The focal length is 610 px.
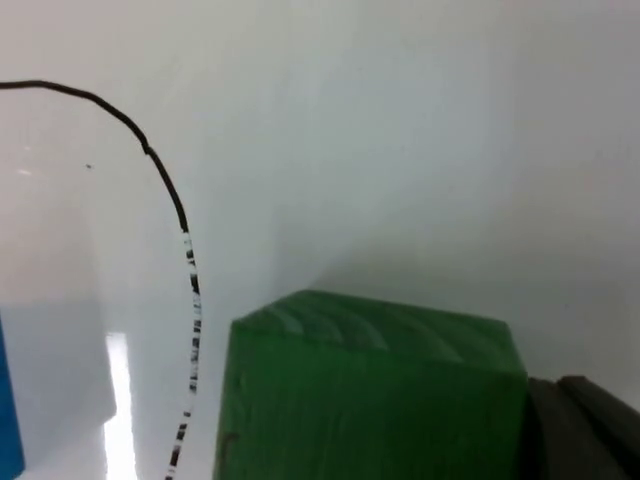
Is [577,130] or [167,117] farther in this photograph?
[167,117]

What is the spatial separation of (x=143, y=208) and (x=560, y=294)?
0.10 metres

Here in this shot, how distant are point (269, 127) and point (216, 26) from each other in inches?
1.14

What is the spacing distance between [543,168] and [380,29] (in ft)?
0.16

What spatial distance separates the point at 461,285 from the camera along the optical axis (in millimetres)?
143

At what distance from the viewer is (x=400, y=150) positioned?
0.475 ft

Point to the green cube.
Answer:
(370, 394)

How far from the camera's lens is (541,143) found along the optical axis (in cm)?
13.7

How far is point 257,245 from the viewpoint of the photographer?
0.504 feet

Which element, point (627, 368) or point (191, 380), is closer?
point (627, 368)

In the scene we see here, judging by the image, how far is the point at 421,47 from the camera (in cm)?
14.3

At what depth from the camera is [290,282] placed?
0.499 ft

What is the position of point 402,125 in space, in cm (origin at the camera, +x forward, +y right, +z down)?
(14.4, 2.0, -3.1)

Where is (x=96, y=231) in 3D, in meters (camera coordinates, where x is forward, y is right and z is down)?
(0.164, -0.059, -0.007)

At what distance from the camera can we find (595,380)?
0.450ft

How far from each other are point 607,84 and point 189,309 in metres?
0.11

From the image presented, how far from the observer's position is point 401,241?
0.14 metres
